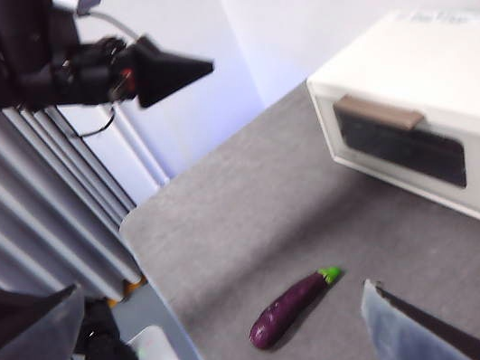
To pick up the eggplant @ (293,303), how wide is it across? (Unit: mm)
About 38 mm.
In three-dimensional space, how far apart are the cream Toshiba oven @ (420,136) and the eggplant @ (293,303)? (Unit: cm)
About 28.3 cm.
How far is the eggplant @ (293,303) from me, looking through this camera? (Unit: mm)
About 577 mm.
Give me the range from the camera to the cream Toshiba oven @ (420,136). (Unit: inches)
About 21.3 in.
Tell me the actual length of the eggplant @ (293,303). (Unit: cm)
About 15.9 cm.
